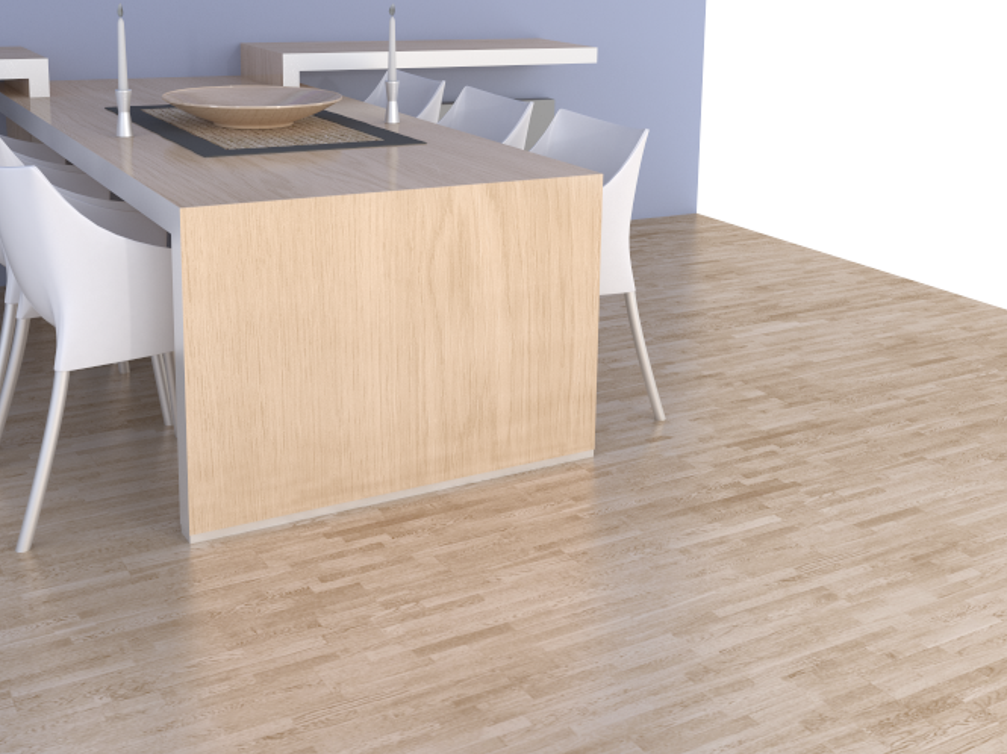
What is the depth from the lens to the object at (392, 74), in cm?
392.0
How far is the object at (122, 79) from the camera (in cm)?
350.5
